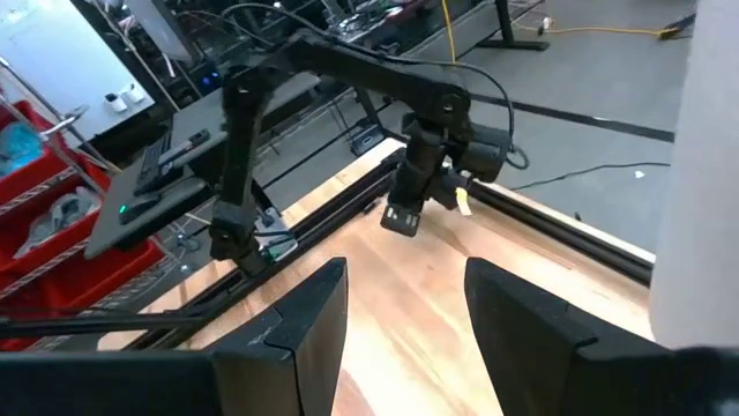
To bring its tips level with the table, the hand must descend 0.333 metres.
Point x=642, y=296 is 0.000 metres above the table.
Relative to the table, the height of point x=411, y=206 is 0.061 metres.
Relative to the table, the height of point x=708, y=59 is 0.337 metres.
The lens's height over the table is 0.412 metres.
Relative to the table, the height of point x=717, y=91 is 0.327 metres.
